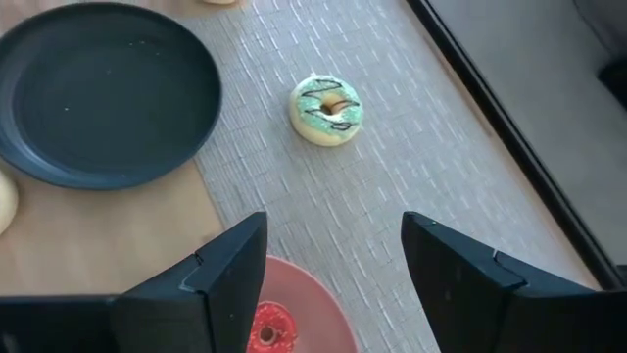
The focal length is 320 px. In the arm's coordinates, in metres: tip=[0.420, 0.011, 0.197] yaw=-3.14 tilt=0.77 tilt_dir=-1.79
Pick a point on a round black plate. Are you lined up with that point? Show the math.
Round black plate: pixel (98, 93)
Spot straight below the gripper: (279, 275)
Offset right in the picture ≈ -0.182 m
Offset up in the picture ≈ 0.161 m
Picture right, in the arm's axes = (cos(yaw), sin(yaw)) = (cos(-3.14), sin(-3.14)) = (-1.000, -0.002)
Picture up, in the arm's axes = (-sin(yaw), cos(yaw)) = (0.002, -1.000)
Move = offset right · picture right + offset up · picture up = -0.182 · (-1.000, -0.002) + 0.161 · (0.002, -1.000) = (0.182, -0.161) m
Target = tip + move = (0.420, 0.011) + (0.182, -0.161) = (0.602, -0.150) m
Length of the move = √(0.182² + (-0.161)²) = 0.243 m
Lined up (within 0.02 m)? 0.243 ≥ 0.02, so no
